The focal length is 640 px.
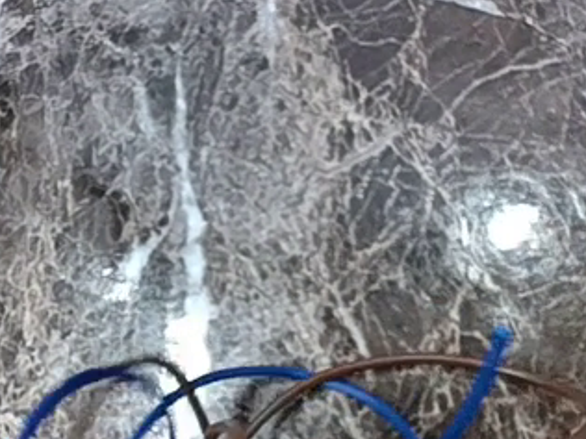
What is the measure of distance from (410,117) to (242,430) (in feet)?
0.222

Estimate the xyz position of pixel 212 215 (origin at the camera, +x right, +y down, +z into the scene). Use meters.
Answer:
(-0.016, -0.001, 0.129)

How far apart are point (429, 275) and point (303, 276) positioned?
0.92 inches

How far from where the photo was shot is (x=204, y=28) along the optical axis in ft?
0.494

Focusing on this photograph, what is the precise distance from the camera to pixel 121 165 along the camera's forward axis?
14.2 cm

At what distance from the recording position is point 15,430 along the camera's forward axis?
0.403 ft

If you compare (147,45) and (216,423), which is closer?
(216,423)

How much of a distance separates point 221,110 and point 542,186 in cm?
7.0

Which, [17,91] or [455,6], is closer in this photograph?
[455,6]

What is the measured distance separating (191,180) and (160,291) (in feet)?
0.082

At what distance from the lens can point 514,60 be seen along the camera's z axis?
12.2 cm

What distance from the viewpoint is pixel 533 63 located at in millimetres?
121

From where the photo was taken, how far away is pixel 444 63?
127 millimetres

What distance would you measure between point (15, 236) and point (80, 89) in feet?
0.137

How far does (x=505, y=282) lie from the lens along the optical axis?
4.21 inches

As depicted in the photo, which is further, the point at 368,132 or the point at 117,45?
the point at 117,45

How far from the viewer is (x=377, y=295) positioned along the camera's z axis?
11.3 centimetres

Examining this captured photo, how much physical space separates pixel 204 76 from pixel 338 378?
7.6 centimetres

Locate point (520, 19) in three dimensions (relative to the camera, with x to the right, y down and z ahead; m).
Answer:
(0.049, -0.041, 0.125)

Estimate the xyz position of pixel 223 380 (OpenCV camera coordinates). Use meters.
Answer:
(-0.013, 0.030, 0.115)

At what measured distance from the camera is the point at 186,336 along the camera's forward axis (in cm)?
12.1
